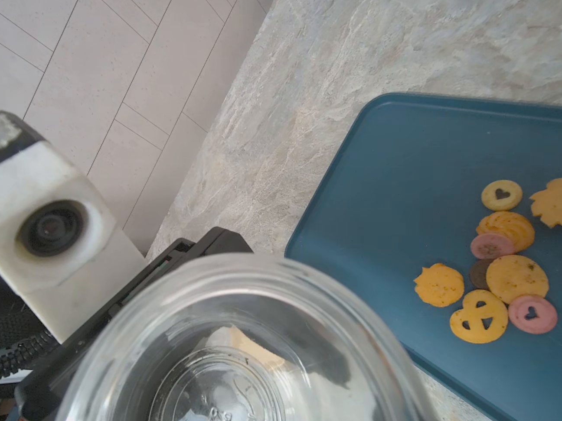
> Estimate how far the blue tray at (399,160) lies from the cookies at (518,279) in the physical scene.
roughly 17.4 cm
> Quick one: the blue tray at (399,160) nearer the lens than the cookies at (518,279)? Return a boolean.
false
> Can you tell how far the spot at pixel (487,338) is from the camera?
roughly 29.4 cm
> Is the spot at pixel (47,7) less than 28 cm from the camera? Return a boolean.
false
